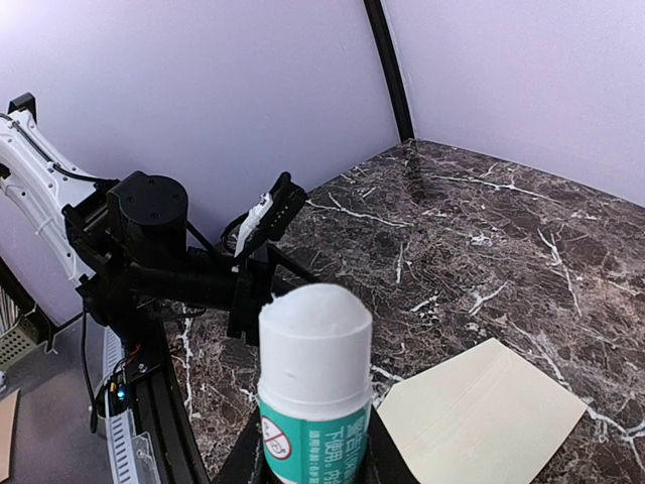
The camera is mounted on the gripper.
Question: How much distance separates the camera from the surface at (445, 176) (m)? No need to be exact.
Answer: About 0.63 m

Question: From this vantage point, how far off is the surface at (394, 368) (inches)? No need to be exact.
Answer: About 14 in

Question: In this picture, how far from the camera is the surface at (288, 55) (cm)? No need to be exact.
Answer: About 67 cm

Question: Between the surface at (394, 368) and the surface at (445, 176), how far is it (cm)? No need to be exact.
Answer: About 42 cm

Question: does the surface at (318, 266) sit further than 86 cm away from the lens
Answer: No

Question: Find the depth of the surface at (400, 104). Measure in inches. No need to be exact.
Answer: About 33 in

